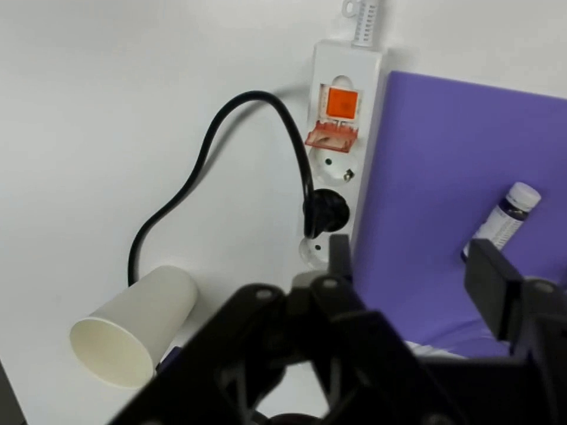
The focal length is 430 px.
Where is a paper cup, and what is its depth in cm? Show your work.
Pixel: (113, 340)
Edge pixels: (118, 294), (161, 357)
Span in the image = √((161 - 118)² + (357 - 294)²) = 76 px
True span ≈ 7.4 cm
Distance = focal length × true span / span in the image = 430 × 7.4 / 76 = 41.9 cm
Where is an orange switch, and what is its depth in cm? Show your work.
Pixel: (342, 98)
Edge pixels: (327, 102), (356, 105)
Span in the image = √((356 - 327)² + (105 - 102)²) = 29 px
True span ≈ 2.1 cm
Distance = focal length × true span / span in the image = 430 × 2.1 / 29 = 31.1 cm
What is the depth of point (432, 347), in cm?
44.6
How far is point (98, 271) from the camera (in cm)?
51.3
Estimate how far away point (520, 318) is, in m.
0.120
